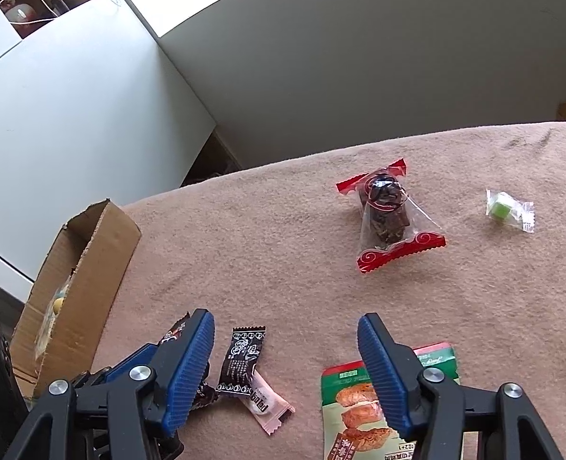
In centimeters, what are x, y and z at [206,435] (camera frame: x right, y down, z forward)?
(-5.1, 13.6, 15.5)

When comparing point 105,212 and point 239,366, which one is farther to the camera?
point 105,212

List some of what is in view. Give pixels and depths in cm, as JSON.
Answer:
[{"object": "pink wrapped sweet", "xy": [267, 402], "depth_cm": 15.3}]

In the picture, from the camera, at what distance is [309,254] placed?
0.21 meters

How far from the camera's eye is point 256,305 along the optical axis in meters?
0.21

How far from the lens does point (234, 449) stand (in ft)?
0.47

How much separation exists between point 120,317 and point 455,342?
30.5 centimetres

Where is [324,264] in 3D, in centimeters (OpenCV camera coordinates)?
(2.9, 2.4, 20.3)

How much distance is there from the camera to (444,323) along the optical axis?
0.14 m

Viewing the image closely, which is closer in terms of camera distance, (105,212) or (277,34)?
(105,212)

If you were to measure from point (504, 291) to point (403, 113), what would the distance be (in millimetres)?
636

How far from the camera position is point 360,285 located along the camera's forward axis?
0.18 metres

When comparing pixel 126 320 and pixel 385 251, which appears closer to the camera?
pixel 385 251

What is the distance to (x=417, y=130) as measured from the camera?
2.221 ft

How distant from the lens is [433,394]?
0.06 metres

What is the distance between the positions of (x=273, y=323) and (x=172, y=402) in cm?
12.9

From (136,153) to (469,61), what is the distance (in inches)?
30.54

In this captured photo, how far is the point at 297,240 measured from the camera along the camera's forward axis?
0.23m
